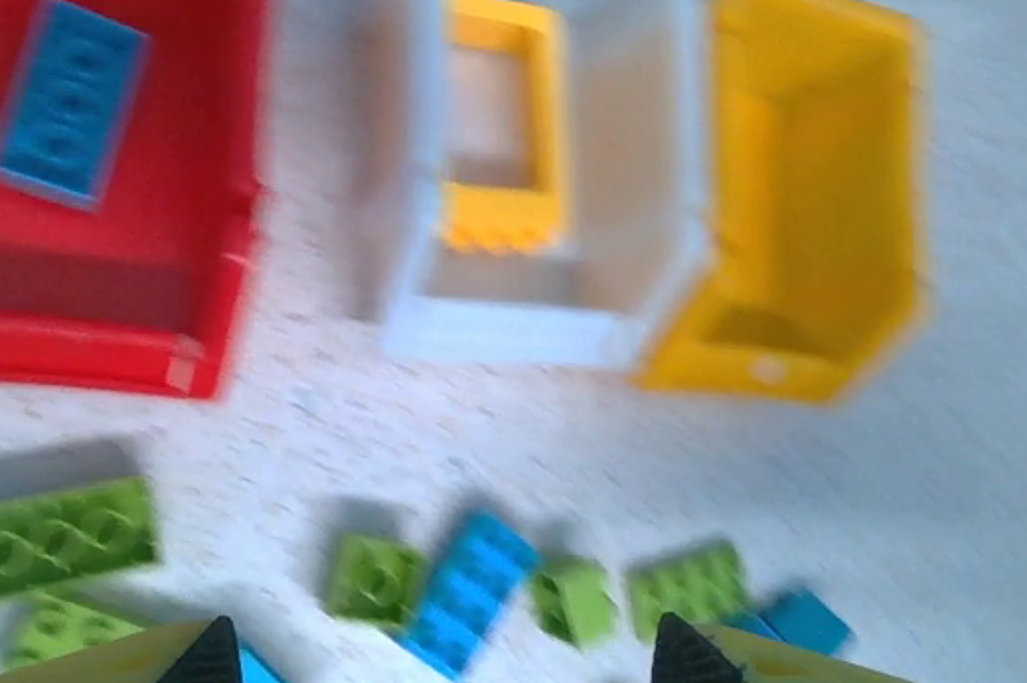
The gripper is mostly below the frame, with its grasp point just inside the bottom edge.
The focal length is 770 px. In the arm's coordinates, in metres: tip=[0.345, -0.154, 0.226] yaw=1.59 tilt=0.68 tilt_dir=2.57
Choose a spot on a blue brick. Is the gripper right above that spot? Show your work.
Blue brick: at (66, 74)
Going straight down, the gripper lands at: (215, 510)
Error right in the image ≈ -0.056 m
Error up in the image ≈ 0.151 m
Image right, in the arm's axes = (cos(yaw), sin(yaw)) = (cos(1.59), sin(1.59)) = (-0.019, 1.000)
Image up, in the arm's axes = (-sin(yaw), cos(yaw)) = (-1.000, -0.019)
Move = error right × image right + error up × image up = -0.056 × (-0.019, 1.000) + 0.151 × (-1.000, -0.019) = (-0.150, -0.059) m
Goal = tip + move = (0.345, -0.154) + (-0.150, -0.059) = (0.195, -0.213) m
Length of the move = √((-0.150)² + (-0.059)²) = 0.161 m
Lined up (within 0.02 m)? 0.161 ≥ 0.02, so no
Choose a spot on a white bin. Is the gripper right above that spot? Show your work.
White bin: at (518, 322)
Going straight down, the gripper lands at: (215, 510)
Error right in the image ≈ 0.108 m
Error up in the image ≈ 0.072 m
Image right, in the arm's axes = (cos(yaw), sin(yaw)) = (cos(1.59), sin(1.59)) = (-0.019, 1.000)
Image up, in the arm's axes = (-sin(yaw), cos(yaw)) = (-1.000, -0.019)
Move = error right × image right + error up × image up = 0.108 × (-0.019, 1.000) + 0.072 × (-1.000, -0.019) = (-0.074, 0.107) m
Goal = tip + move = (0.345, -0.154) + (-0.074, 0.107) = (0.271, -0.047) m
Length of the move = √((-0.074)² + 0.107²) = 0.130 m
Lined up (within 0.02 m)? 0.130 ≥ 0.02, so no
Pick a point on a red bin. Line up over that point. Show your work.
Red bin: at (24, 332)
Going straight down, the gripper lands at: (215, 510)
Error right in the image ≈ -0.063 m
Error up in the image ≈ 0.059 m
Image right, in the arm's axes = (cos(yaw), sin(yaw)) = (cos(1.59), sin(1.59)) = (-0.019, 1.000)
Image up, in the arm's axes = (-sin(yaw), cos(yaw)) = (-1.000, -0.019)
Move = error right × image right + error up × image up = -0.063 × (-0.019, 1.000) + 0.059 × (-1.000, -0.019) = (-0.058, -0.064) m
Goal = tip + move = (0.345, -0.154) + (-0.058, -0.064) = (0.287, -0.218) m
Length of the move = √((-0.058)² + (-0.064)²) = 0.086 m
Lined up to begin with (within 0.02 m)? 0.086 ≥ 0.02, so no
